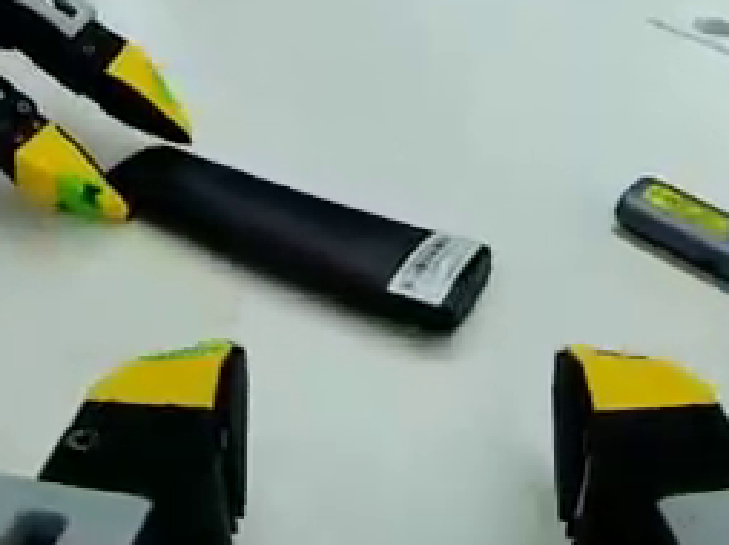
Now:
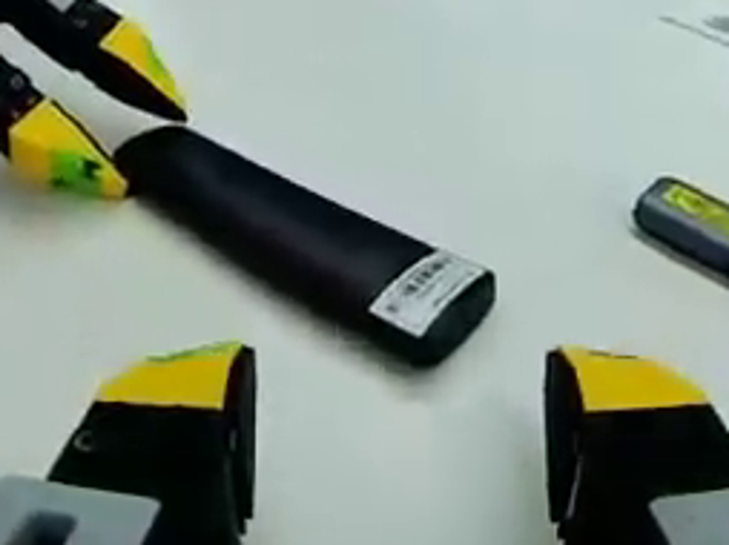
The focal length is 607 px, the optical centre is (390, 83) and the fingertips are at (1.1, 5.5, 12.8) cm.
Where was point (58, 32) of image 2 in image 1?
[67, 58]
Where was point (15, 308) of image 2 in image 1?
[27, 321]
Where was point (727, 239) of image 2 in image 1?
[704, 235]
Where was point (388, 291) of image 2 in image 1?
[402, 271]
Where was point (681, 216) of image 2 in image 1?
[659, 214]
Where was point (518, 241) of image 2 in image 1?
[505, 237]
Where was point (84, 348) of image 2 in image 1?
[92, 357]
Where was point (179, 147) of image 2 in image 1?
[179, 167]
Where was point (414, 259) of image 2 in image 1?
[415, 243]
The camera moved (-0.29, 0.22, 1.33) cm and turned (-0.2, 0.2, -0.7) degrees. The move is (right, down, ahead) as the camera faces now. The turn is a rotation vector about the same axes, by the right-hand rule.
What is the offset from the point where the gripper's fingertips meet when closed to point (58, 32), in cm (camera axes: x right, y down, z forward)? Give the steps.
Match in image 1: (67, 58)
Lens distortion: too large to triangulate
Estimated depth ~ 22.3 cm
Right of the camera ~ -13.7 cm
Down from the camera ~ -2.1 cm
From the fingertips = (right, down, depth) - fingertips = (-13.7, -2.1, 22.3) - (1.1, 5.5, 12.8) = (-14.8, -7.6, 9.5) cm
Would closing now pinch that exact spot? no
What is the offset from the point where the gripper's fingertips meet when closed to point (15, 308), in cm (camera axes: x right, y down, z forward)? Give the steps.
Match in image 1: (27, 321)
Lens distortion: too large to triangulate
Estimated depth ~ 15.2 cm
Right of the camera ~ -11.6 cm
Down from the camera ~ 7.0 cm
From the fingertips = (right, down, depth) - fingertips = (-11.6, 7.0, 15.2) - (1.1, 5.5, 12.8) = (-12.7, 1.5, 2.4) cm
Would closing now pinch that exact spot? no
